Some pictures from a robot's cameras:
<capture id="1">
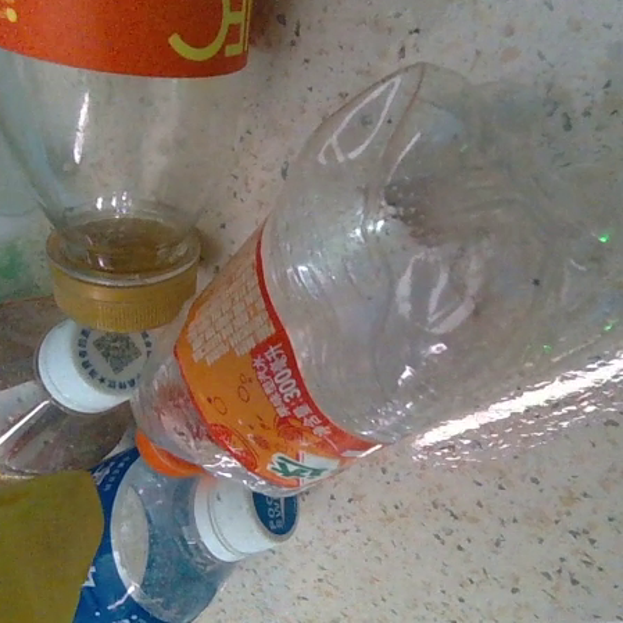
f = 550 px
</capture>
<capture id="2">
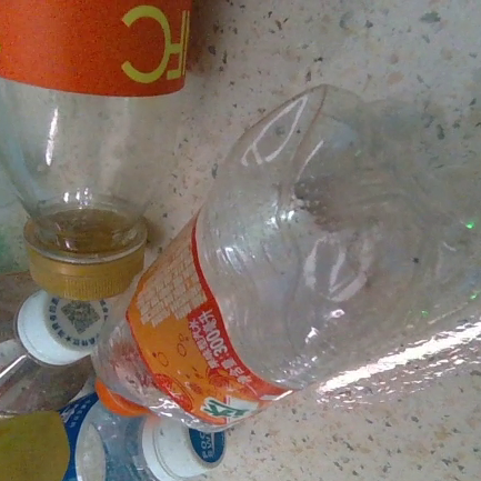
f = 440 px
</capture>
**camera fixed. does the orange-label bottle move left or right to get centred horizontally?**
Right

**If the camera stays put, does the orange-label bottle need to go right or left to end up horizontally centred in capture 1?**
Right

